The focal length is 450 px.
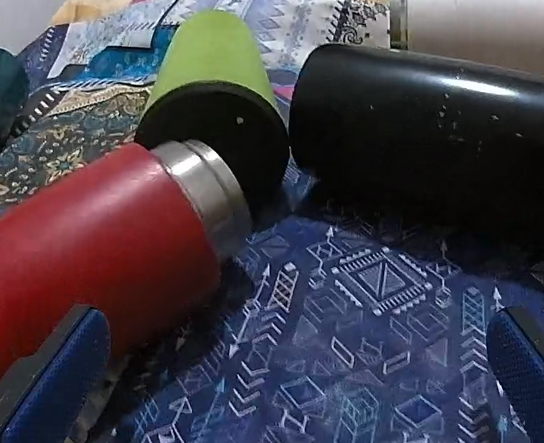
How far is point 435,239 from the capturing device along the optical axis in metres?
0.172

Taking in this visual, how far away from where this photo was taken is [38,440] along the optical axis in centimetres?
7.5

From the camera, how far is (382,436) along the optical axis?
115 mm

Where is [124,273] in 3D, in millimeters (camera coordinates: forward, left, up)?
(122, 41, -15)

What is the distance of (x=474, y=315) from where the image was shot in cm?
14.3

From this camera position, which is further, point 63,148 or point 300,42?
point 300,42

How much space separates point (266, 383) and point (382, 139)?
94mm

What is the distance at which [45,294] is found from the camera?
0.111 m

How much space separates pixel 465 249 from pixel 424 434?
0.260 ft

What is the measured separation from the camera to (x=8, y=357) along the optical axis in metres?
0.104

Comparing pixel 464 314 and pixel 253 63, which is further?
pixel 253 63

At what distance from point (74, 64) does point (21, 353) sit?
61.9 cm

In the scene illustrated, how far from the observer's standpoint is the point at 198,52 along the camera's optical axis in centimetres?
20.9

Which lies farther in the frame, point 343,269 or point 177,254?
point 343,269

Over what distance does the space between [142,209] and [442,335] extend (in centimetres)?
10.3

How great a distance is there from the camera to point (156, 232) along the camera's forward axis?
12.7 cm

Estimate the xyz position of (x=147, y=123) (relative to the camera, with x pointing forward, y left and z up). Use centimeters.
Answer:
(16.9, 4.9, 3.7)

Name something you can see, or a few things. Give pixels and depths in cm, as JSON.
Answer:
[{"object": "green cup", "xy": [215, 97], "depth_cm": 16.6}, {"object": "white flask", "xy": [514, 24], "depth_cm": 19.0}, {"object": "red flask", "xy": [47, 265], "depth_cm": 11.3}, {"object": "black flask", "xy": [521, 156], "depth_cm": 13.5}]
